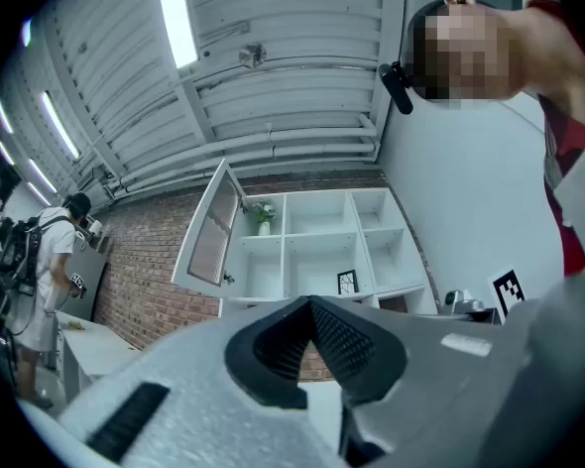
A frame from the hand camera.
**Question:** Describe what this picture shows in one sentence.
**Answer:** A fisheye view over a dark gripper shows a white cabinet with an open door and a plant in a white vase, set against a brick wall under a white ceiling with pipes, with one person at the left and another at the upper right.

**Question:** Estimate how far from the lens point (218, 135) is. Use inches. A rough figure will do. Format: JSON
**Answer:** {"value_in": 58}

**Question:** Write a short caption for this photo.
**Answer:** A gripper's wide-angle view of a white shelf unit against a brick wall, with people on either side.

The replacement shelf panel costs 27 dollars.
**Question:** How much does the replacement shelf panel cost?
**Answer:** The replacement shelf panel costs 27 dollars.

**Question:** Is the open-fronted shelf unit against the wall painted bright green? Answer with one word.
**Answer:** No

